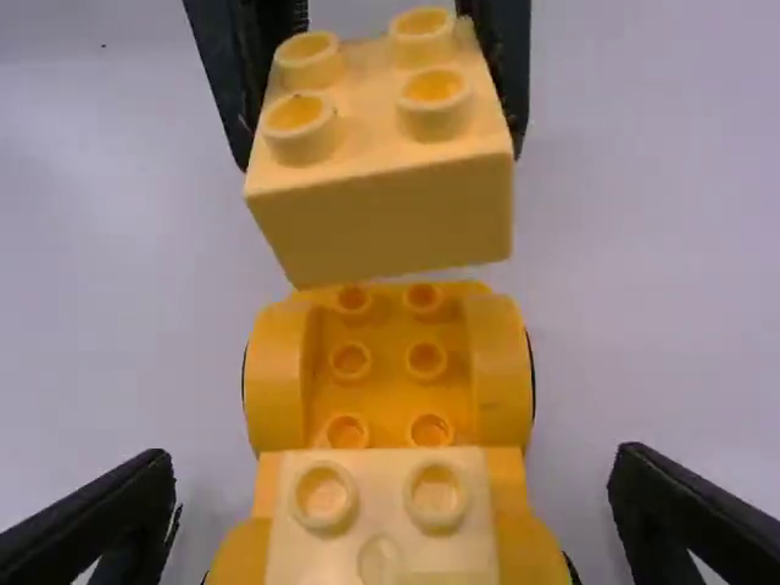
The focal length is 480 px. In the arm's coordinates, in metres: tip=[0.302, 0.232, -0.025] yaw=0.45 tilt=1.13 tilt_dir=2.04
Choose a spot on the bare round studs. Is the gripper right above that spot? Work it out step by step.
Bare round studs: pixel (425, 361)
Where the gripper would land: (395, 473)
Offset right in the image ≈ 0.006 m
Offset up in the image ≈ 0.020 m
Image right, in the arm's axes = (cos(yaw), sin(yaw)) = (cos(0.45), sin(0.45)) = (0.900, 0.435)
Image up, in the arm's axes = (-sin(yaw), cos(yaw)) = (-0.435, 0.900)
Move = offset right × image right + offset up × image up = 0.006 × (0.900, 0.435) + 0.020 × (-0.435, 0.900) = (-0.003, 0.021) m
Target = tip + move = (0.302, 0.232) + (-0.003, 0.021) = (0.299, 0.253) m
Distance to move = √((-0.003)² + 0.021²) = 0.021 m
Lined up (within 0.02 m)? 0.021 ≥ 0.02, so no
